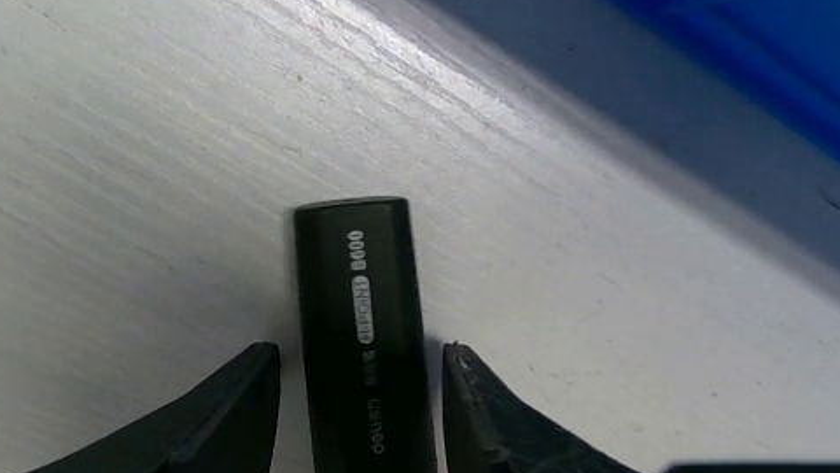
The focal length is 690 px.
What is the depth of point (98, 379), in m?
0.147
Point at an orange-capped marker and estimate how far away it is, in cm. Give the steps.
Pixel: (357, 286)
Endpoints: (312, 437), (432, 425)
Size in the image = √((432 − 312)² + (437 − 425)²) = 121 px
Actual size ≈ 2.5 cm
Distance from the camera = focal length × actual size ÷ size in the image = 690 × 2.5 ÷ 121 = 14.3 cm
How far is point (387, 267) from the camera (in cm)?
13.8
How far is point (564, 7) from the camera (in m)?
0.143
